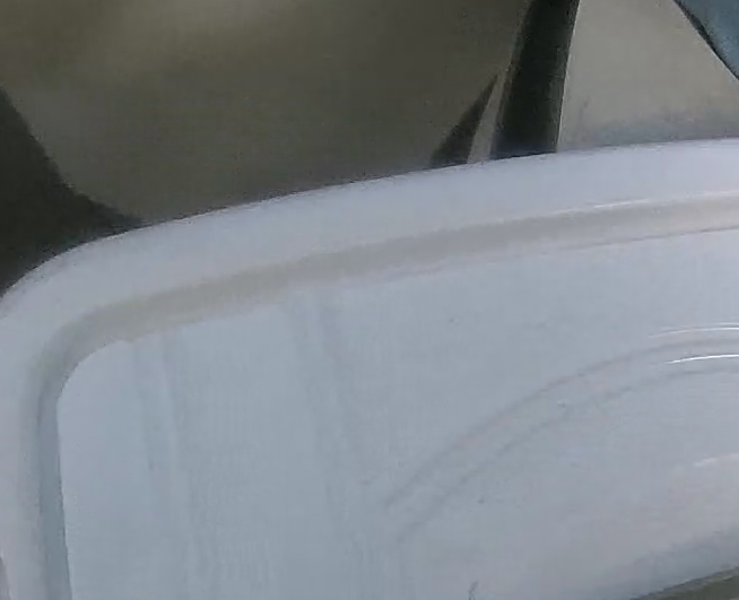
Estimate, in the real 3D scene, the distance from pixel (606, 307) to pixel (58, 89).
397 millimeters
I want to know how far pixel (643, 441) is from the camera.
176 millimeters
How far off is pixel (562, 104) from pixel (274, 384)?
141 millimeters
